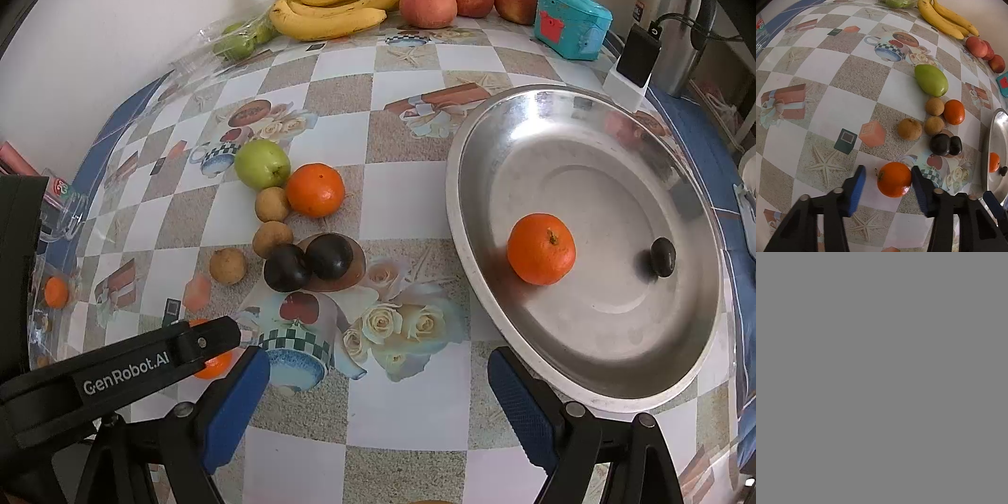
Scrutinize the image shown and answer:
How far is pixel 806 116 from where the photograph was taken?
0.402 ft

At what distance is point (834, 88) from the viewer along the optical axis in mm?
136

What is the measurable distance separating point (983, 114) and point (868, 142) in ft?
0.799

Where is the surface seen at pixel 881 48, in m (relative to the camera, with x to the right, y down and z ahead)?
(-0.002, -0.127, 0.164)

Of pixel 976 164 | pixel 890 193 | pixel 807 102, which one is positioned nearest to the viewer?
pixel 890 193

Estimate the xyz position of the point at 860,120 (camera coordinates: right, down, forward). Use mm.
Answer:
(-24, -7, 135)

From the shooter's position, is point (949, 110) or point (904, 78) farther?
point (904, 78)

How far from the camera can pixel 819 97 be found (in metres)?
0.130

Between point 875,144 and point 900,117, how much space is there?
0.045 m

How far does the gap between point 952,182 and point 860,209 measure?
5.42 inches

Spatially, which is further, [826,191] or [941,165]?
[941,165]

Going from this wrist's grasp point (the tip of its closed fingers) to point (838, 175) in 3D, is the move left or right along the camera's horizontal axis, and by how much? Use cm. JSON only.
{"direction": "left", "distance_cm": 5.4}

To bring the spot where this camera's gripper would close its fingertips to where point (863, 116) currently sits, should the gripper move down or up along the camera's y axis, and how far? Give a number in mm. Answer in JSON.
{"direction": "up", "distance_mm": 57}

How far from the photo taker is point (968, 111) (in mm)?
175

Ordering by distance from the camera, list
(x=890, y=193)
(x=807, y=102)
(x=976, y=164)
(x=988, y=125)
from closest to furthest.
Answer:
(x=890, y=193) < (x=807, y=102) < (x=976, y=164) < (x=988, y=125)

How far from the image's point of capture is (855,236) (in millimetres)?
101

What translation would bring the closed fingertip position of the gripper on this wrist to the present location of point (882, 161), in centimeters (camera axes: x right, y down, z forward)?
(-0.5, -0.6, 0.3)

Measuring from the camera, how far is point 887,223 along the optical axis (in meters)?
0.113

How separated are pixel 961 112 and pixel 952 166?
0.079m

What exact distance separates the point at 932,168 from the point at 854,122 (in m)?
0.113

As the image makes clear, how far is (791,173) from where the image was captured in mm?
105

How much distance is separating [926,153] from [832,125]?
0.392 feet

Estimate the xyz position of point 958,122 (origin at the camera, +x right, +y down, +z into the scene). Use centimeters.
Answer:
(10.4, -0.7, 13.8)

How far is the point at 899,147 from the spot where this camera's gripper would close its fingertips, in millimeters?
28

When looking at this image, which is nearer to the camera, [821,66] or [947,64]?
[821,66]

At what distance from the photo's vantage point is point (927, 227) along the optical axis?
0.119 m

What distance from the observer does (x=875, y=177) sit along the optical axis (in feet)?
0.408
